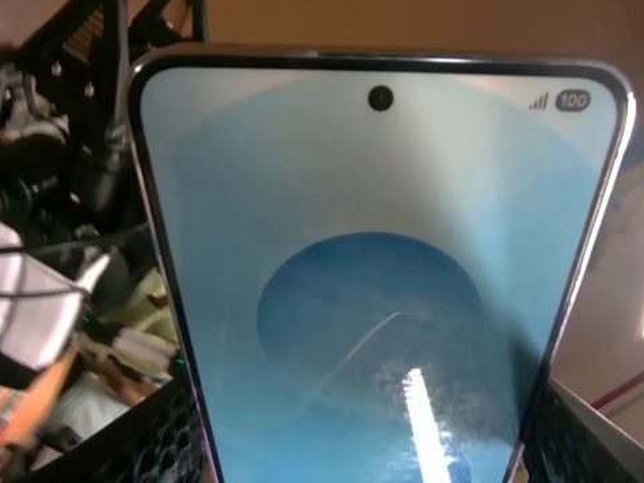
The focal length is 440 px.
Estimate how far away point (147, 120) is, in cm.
6.0
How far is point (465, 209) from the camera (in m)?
0.066
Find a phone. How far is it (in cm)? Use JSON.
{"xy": [374, 189], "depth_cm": 6.4}
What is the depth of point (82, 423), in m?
1.982
